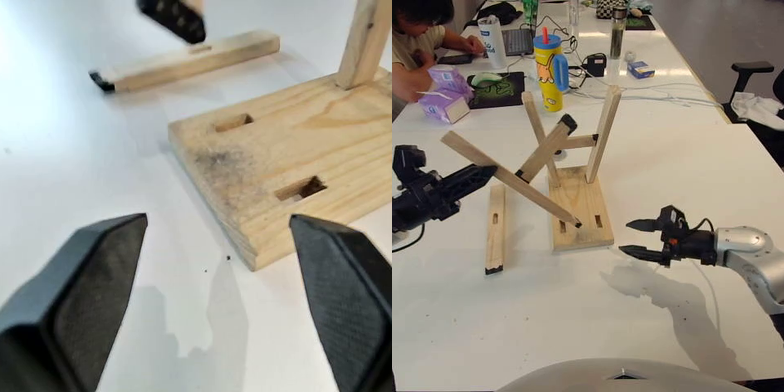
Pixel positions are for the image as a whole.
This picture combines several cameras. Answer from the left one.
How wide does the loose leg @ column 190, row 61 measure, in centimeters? 3.5
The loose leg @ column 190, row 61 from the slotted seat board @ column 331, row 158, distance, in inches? 8.2
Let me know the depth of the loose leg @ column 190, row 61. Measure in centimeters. 29.5
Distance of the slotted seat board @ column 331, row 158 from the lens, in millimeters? 183
